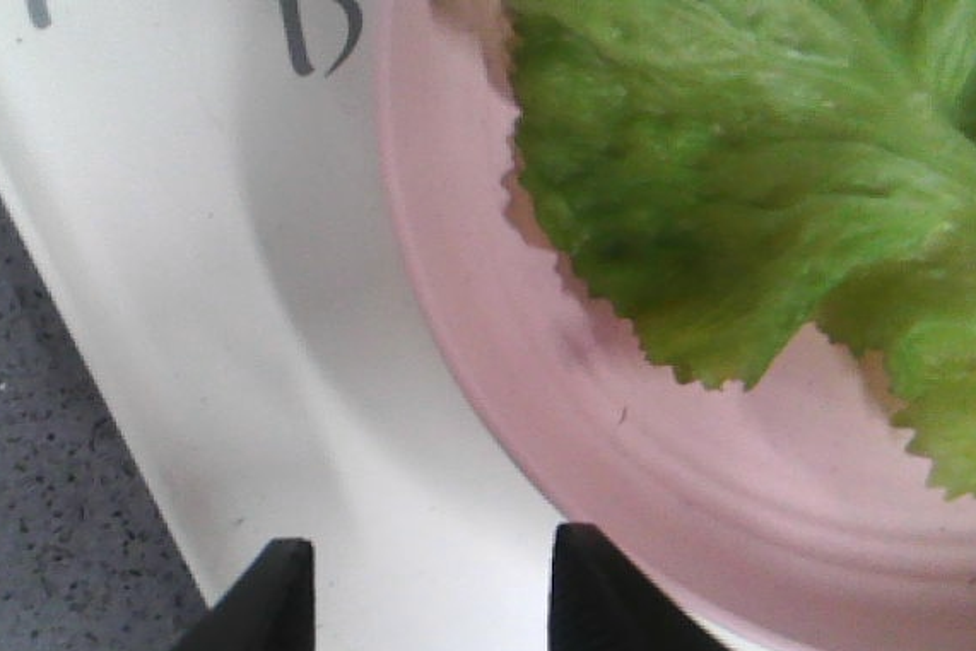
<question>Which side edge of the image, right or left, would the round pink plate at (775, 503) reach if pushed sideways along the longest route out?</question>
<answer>Left</answer>
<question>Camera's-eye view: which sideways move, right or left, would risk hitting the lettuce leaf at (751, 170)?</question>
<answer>Right</answer>
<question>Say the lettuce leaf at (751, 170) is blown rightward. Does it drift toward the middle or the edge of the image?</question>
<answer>The edge</answer>
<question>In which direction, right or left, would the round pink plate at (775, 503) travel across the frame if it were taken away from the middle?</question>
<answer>Right</answer>
